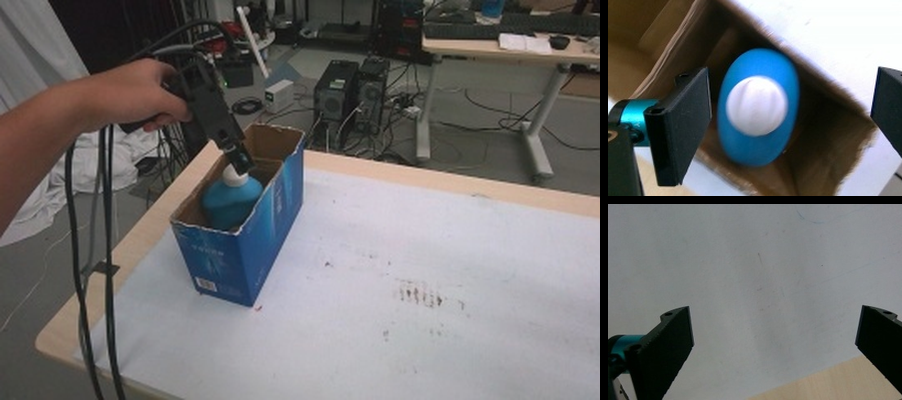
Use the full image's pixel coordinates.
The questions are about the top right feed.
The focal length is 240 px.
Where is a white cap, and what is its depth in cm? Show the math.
Position in the image: (756, 106)
Endpoints: (735, 85), (778, 127)
Size in the image = sqrt((778 - 735)^2 + (127 - 85)^2) = 60 px
Physical size ≈ 3.3 cm
Distance from the camera = focal length * physical size / size in the image = 240 * 3.3 / 60 = 13.2 cm
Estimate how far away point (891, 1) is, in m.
0.323
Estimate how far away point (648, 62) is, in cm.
28.4
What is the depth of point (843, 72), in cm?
32.4
